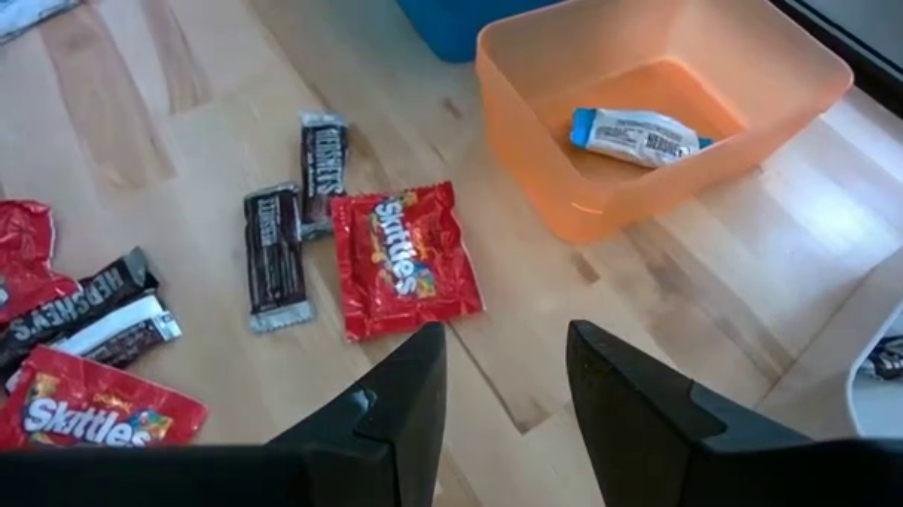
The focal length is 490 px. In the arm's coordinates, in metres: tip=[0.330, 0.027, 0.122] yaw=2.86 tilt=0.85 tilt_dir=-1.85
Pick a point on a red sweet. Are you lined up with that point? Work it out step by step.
Red sweet: pixel (31, 284)
Going straight down, the gripper lands at: (496, 437)
Error right in the image ≈ -0.229 m
Error up in the image ≈ 0.067 m
Image right, in the arm's axes = (cos(yaw), sin(yaw)) = (cos(2.86), sin(2.86)) = (-0.961, 0.278)
Image up, in the arm's axes = (-sin(yaw), cos(yaw)) = (-0.278, -0.961)
Move = error right · image right + error up · image up = -0.229 · (-0.961, 0.278) + 0.067 · (-0.278, -0.961) = (0.201, -0.128) m
Target = tip + move = (0.330, 0.027) + (0.201, -0.128) = (0.531, -0.101) m
Distance to move = √(0.201² + (-0.128)²) = 0.238 m
Lined up (within 0.02 m)? 0.238 ≥ 0.02, so no
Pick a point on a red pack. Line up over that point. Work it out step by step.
Red pack: pixel (408, 280)
Going straight down, the gripper lands at: (496, 437)
Error right in the image ≈ -0.045 m
Error up in the image ≈ 0.076 m
Image right, in the arm's axes = (cos(yaw), sin(yaw)) = (cos(2.86), sin(2.86)) = (-0.961, 0.278)
Image up, in the arm's axes = (-sin(yaw), cos(yaw)) = (-0.278, -0.961)
Move = error right · image right + error up · image up = -0.045 · (-0.961, 0.278) + 0.076 · (-0.278, -0.961) = (0.022, -0.086) m
Target = tip + move = (0.330, 0.027) + (0.022, -0.086) = (0.352, -0.059) m
Distance to move = √(0.022² + (-0.086)²) = 0.089 m
Already lined up (within 0.02 m)? 0.089 ≥ 0.02, so no
